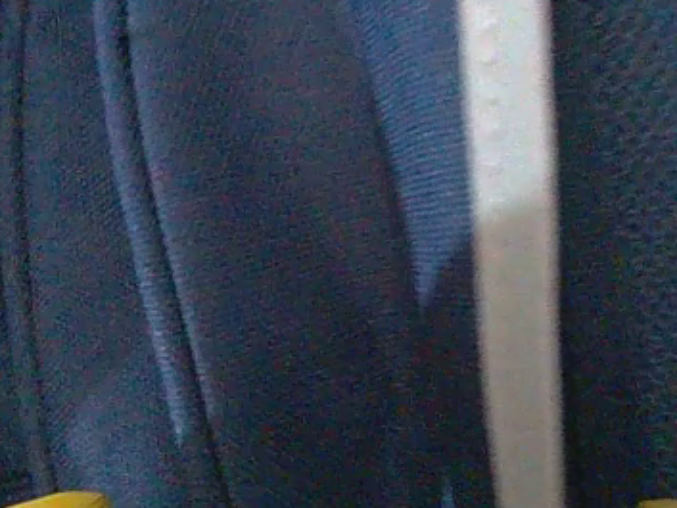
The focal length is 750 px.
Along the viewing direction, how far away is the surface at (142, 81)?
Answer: 3.8 inches
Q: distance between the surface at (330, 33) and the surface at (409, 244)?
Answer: 1.1 inches
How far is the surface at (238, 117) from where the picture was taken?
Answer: 3.8 inches
